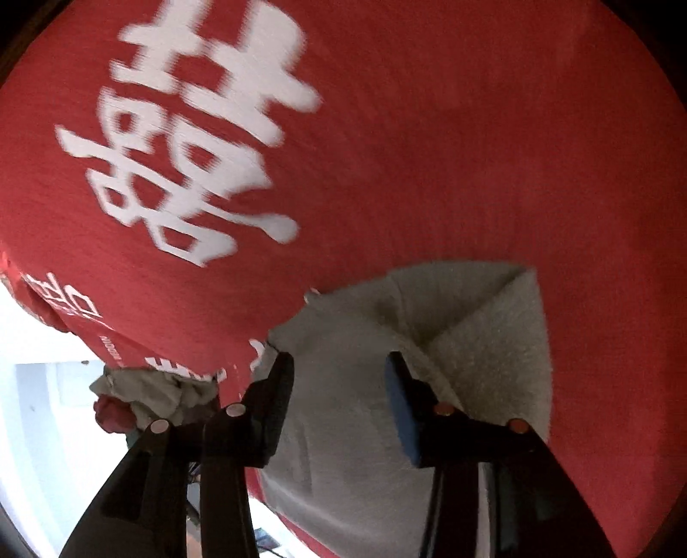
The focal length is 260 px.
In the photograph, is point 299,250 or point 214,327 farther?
point 214,327

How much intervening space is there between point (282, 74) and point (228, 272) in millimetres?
159

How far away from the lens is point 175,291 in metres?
0.24

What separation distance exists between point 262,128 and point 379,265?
0.12m

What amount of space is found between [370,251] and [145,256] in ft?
0.61

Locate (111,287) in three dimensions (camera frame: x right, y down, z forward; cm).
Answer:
(-28.1, -0.6, 24.1)

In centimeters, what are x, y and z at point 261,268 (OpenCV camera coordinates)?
(-5.9, -1.9, 19.8)

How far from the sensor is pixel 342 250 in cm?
17.7

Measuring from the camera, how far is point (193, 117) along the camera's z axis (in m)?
0.09

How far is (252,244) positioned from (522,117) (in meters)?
0.17

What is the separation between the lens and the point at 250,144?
0.10 metres

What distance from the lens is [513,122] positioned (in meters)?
0.08

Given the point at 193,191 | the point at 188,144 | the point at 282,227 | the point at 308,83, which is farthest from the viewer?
the point at 282,227

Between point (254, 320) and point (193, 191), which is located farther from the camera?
point (254, 320)

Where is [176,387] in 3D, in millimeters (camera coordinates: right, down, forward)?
(-565, 336, 766)

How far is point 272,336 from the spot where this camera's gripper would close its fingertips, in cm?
20.3

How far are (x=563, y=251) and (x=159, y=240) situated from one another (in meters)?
0.25

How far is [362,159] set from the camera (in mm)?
112

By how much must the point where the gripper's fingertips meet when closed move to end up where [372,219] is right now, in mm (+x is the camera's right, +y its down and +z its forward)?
(19, -79, 20)

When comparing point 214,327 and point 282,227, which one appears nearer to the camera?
point 282,227

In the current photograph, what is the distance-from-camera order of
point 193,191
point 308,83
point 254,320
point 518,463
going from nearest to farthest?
point 518,463 < point 308,83 < point 193,191 < point 254,320

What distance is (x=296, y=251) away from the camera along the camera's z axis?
0.18 m

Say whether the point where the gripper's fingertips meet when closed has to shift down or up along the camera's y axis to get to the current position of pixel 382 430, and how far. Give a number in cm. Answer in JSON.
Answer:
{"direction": "down", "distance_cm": 5.2}

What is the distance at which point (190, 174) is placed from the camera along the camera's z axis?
0.12 m

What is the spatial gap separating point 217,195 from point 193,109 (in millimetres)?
54

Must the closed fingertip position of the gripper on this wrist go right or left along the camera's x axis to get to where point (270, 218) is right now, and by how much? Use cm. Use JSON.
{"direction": "left", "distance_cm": 4.0}

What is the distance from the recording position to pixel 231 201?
0.13m
